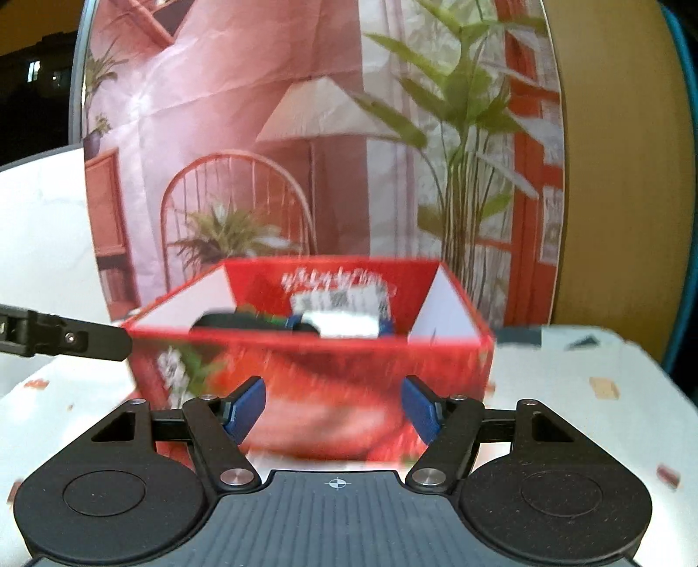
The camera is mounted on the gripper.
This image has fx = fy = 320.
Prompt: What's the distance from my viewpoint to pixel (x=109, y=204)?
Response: 76.7 centimeters

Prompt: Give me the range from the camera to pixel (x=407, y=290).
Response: 44.0 centimeters

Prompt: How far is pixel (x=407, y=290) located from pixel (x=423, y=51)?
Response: 48.6 centimeters

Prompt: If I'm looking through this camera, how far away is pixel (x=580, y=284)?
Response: 54.7 centimeters

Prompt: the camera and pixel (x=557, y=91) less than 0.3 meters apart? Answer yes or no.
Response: no

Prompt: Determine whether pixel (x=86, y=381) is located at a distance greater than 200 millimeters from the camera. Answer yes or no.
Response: yes

